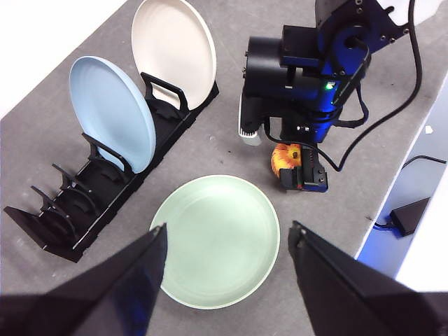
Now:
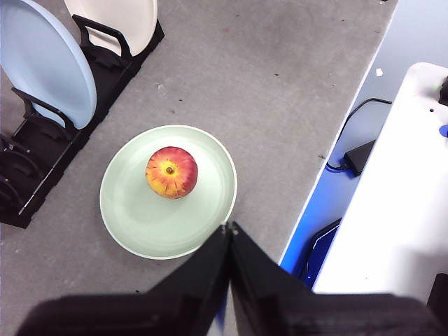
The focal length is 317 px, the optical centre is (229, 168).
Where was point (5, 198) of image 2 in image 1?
[62, 232]
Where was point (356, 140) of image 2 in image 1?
[403, 197]
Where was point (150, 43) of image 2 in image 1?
[206, 99]
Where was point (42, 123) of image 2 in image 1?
[103, 165]
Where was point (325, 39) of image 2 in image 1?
[374, 101]
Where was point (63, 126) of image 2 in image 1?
[122, 169]
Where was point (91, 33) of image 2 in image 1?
[155, 88]
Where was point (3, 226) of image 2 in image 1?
[56, 258]
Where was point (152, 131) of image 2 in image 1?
[201, 180]
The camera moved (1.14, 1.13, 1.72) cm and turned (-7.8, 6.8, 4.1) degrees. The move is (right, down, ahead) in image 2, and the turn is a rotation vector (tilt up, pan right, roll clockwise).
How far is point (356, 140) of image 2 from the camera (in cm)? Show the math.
Match in image 1: (403, 197)
Lens distortion: small
Corrected for the turn = (403, 197) rotated by (7.8, -6.8, -4.1) degrees = (357, 143)
Parallax in y = 143 − 140 = 3 px, too small to triangulate
Depth by eye ≈ 131.8 cm
